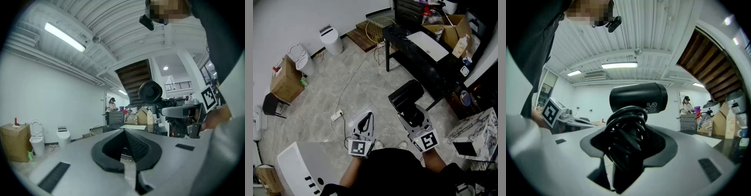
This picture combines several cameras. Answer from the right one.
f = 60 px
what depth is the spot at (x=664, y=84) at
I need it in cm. 258.3 centimeters
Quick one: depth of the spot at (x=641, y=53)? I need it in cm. 120.9 centimeters
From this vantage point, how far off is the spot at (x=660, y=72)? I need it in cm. 224.4 centimeters
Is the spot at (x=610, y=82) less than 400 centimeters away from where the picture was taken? yes
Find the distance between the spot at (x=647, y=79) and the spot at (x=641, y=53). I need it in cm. 175.6 centimeters
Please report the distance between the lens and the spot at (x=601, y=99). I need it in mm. 2957 millimeters
